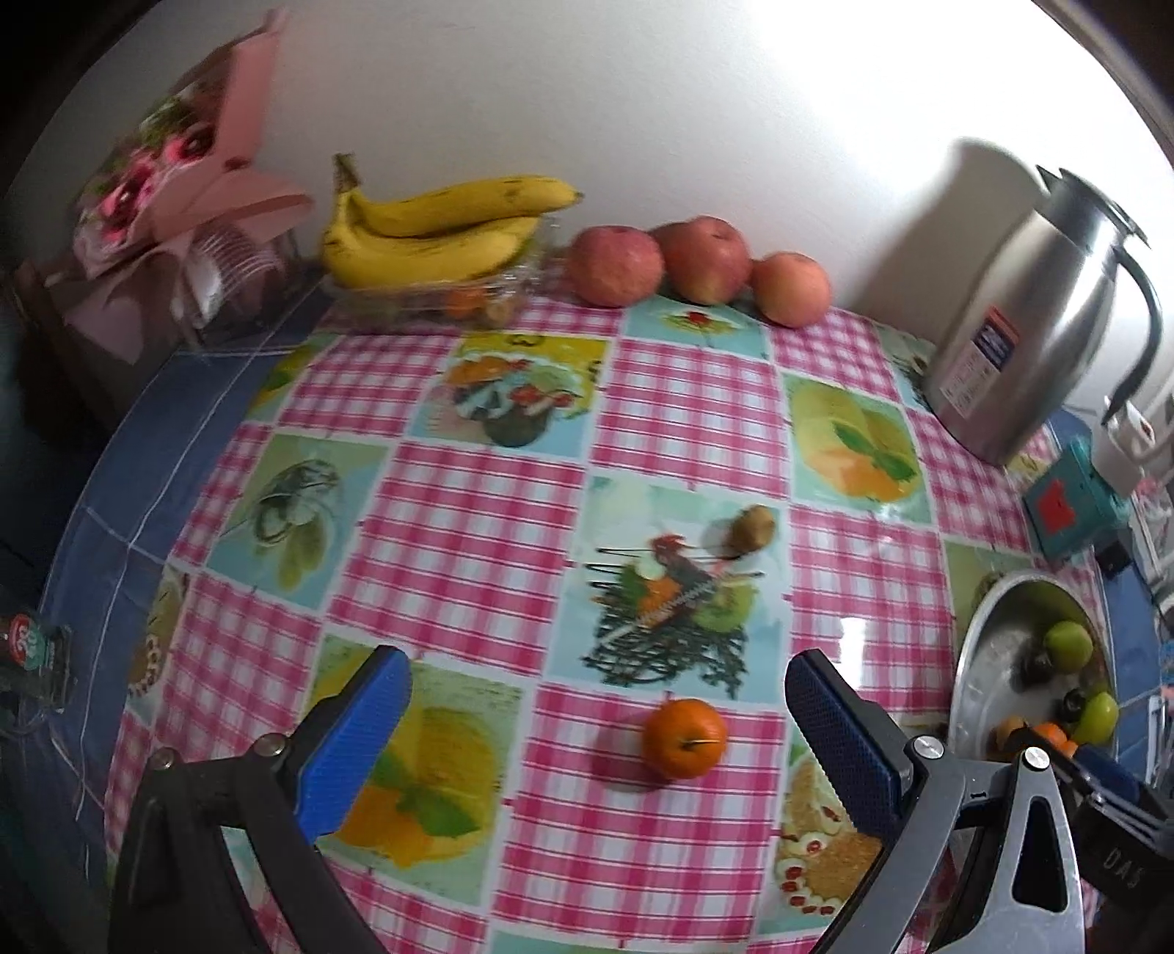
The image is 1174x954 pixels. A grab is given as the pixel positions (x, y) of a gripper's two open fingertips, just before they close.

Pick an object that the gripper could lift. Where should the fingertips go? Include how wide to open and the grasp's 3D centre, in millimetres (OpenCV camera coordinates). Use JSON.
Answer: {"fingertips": [[716, 515], [779, 560]], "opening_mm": 44, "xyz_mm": [86, 12, 245]}

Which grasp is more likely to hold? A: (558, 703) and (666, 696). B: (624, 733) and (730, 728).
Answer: B

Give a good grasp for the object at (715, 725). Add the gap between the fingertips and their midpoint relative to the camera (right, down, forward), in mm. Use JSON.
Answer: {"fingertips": [[674, 682], [682, 801]], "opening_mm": 58, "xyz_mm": [39, 104, 188]}

